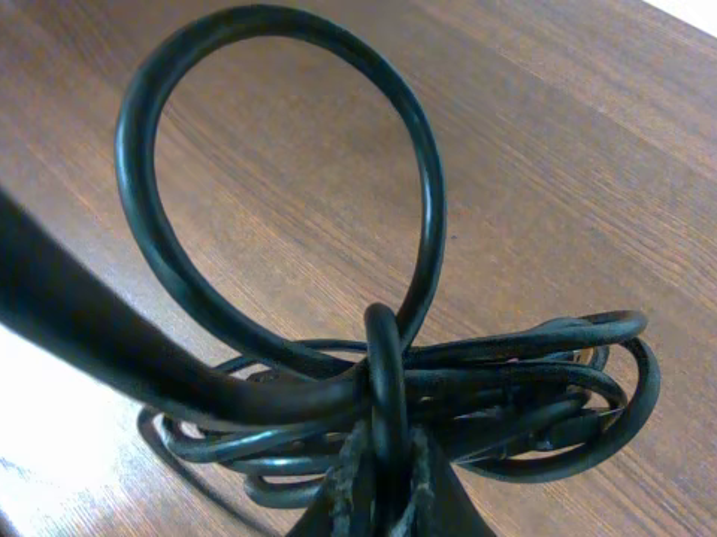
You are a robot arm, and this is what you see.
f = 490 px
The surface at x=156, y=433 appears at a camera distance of 15.0 in.
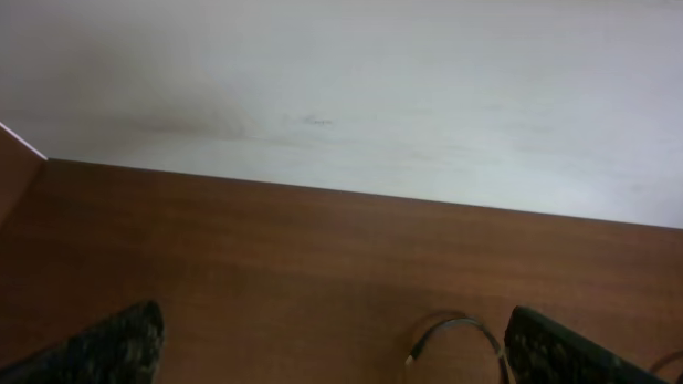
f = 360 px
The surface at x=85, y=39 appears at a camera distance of 16.0 in.
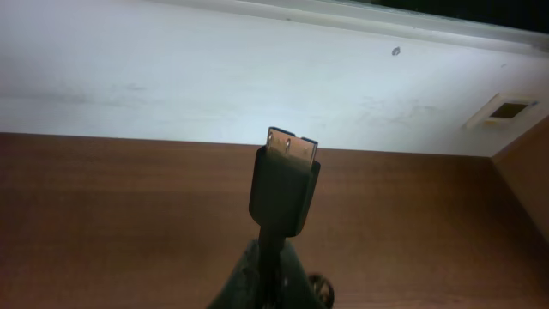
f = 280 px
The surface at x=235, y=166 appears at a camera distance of 28.6 in.
